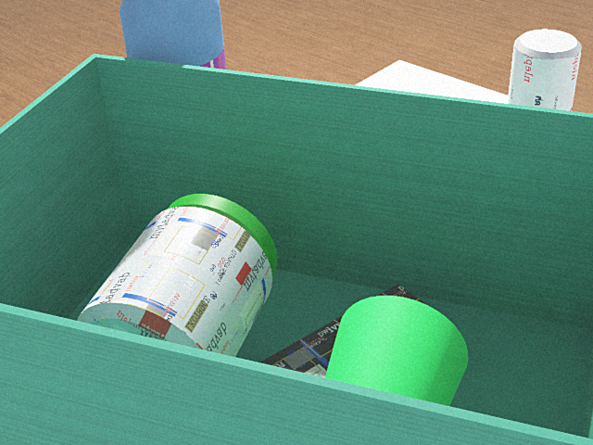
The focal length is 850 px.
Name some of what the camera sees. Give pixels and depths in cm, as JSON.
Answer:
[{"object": "jar", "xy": [191, 277], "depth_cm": 47.2}]

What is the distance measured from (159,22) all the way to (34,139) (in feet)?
0.419

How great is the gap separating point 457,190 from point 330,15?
2.278m

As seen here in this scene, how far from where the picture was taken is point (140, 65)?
60.3cm

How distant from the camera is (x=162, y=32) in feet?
2.025

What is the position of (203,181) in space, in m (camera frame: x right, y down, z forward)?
(-0.071, -0.031, 0.645)

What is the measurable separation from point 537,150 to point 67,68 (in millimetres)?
2188

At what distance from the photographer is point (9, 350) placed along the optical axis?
15.98 inches

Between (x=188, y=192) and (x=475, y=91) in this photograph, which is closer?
(x=188, y=192)

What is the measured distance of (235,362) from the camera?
14.04 inches

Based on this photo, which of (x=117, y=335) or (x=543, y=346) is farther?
(x=543, y=346)

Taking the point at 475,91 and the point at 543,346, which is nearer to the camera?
the point at 543,346

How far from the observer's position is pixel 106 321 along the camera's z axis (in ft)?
1.502

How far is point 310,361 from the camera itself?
532 mm

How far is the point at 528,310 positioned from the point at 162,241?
27.6cm

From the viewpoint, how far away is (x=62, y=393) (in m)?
0.411

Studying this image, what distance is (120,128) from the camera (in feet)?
2.111

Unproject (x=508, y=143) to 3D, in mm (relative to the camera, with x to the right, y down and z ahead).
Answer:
(135, -50, 539)
